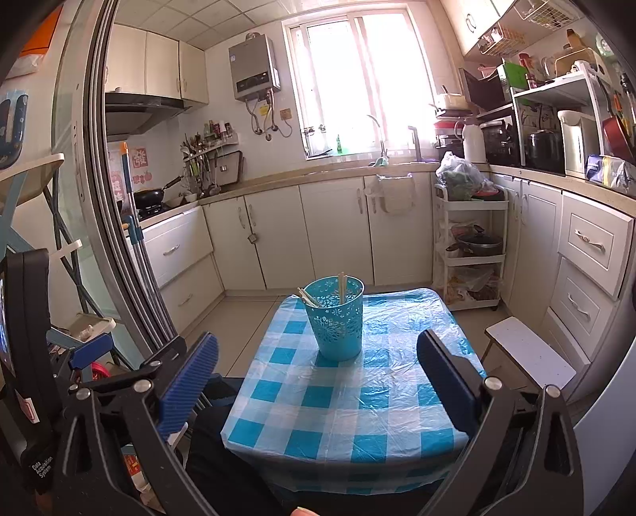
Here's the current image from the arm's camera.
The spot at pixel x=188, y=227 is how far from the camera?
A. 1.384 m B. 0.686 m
A
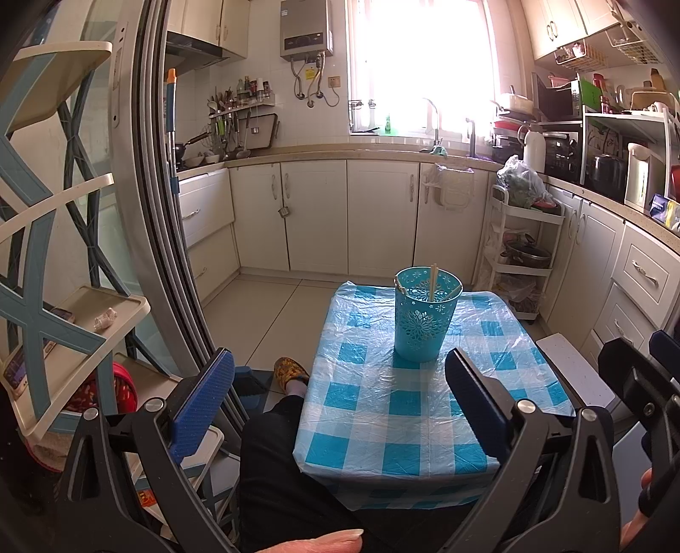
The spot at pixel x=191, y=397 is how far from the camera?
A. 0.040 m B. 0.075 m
B
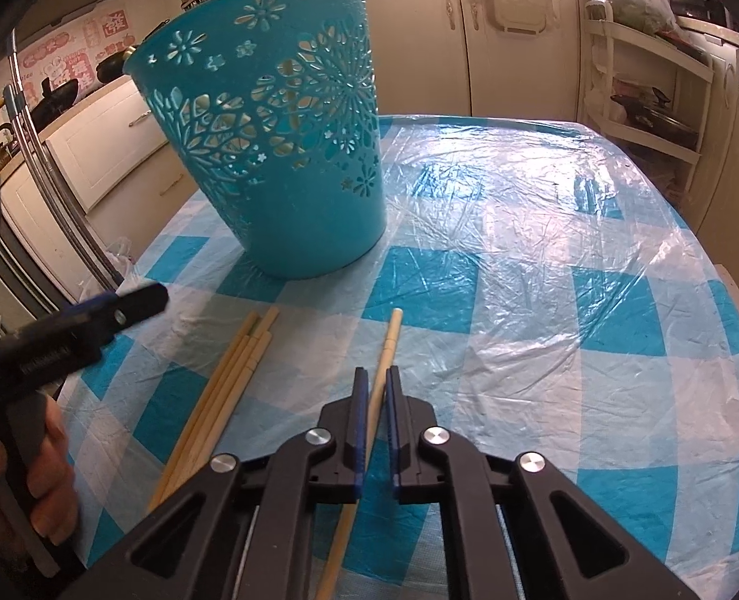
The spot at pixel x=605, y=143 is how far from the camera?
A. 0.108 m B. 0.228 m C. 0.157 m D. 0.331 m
B
